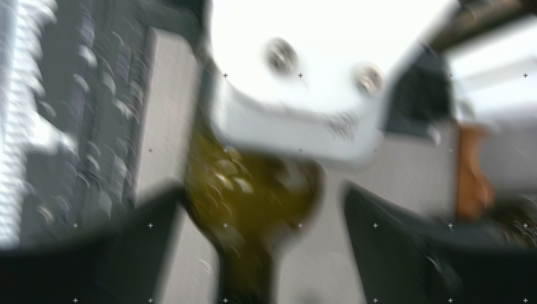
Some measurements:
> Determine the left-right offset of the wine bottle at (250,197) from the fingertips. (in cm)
0.3 cm to the left.
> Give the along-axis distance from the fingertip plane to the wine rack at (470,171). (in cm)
Approx. 12.4 cm.
